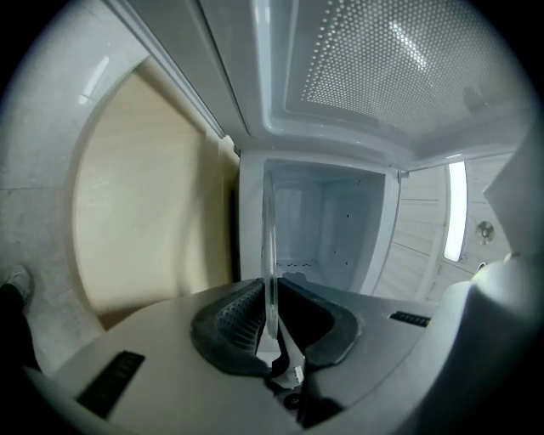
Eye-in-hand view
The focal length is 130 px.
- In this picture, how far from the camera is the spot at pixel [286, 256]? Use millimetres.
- I'd say 452 millimetres.
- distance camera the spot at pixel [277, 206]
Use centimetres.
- Looks like 42 centimetres.
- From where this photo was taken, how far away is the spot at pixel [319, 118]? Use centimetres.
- Looks like 9 centimetres.
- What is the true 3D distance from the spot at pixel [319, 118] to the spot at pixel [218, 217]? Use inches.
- The distance is about 6 inches.
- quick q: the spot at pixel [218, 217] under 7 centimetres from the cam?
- No.
